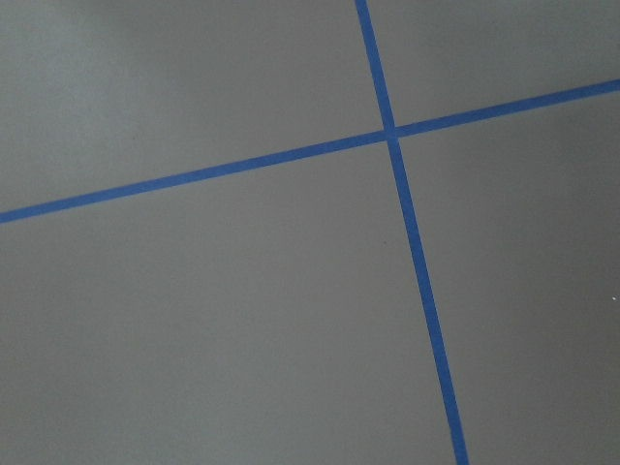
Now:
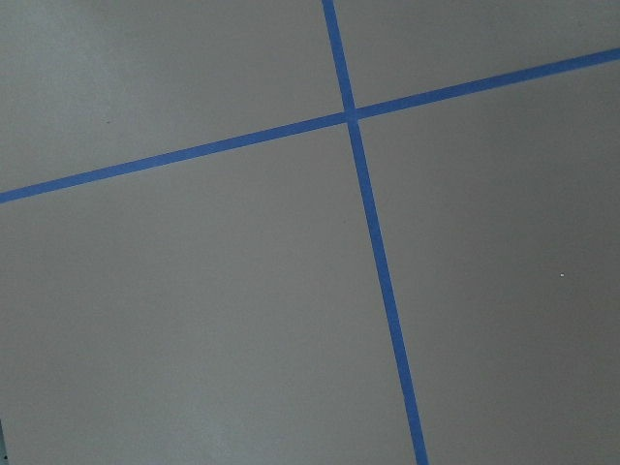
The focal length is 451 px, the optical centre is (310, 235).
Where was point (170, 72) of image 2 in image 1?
[202, 88]
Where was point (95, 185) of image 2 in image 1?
[117, 204]
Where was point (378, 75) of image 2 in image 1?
[417, 94]
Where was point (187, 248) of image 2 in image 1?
[215, 271]
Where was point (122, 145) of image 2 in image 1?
[148, 163]
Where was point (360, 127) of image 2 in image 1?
[401, 145]
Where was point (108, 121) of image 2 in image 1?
[133, 138]
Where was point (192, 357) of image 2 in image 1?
[219, 391]
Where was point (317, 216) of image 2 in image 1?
[356, 237]
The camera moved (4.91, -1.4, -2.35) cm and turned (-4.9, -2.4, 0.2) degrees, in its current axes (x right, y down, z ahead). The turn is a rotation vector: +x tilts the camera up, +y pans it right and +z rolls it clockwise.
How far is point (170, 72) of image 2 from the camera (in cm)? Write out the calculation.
Same point in image 1: (202, 88)
Lens distortion: small
With the camera's turn undone = (202, 88) rotated by (4.9, 2.4, -0.2) degrees = (218, 46)
Parallax in x = 218 − 170 = 48 px
Pixels from centre = 218 − 310 = -92 px
Depth = (focal length × move right − pixels from centre × move ahead) / parallax = (451 × 4.91 − (-92) × (-2.35)) / 48 = (2214.41 − 216.2) / 48 = 1998.21 / 48 = 41.6 cm
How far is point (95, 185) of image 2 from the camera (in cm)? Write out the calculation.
Same point in image 1: (117, 204)
Lens distortion: small
With the camera's turn undone = (117, 204) rotated by (4.9, 2.4, -0.2) degrees = (137, 166)
Parallax in x = 137 − 95 = 42 px
Pixels from centre = 137 − 310 = -173 px
Depth = (focal length × move right − pixels from centre × move ahead) / parallax = (451 × 4.91 − (-173) × (-2.35)) / 42 = (2214.41 − 406.55) / 42 = 1807.86 / 42 = 43.0 cm
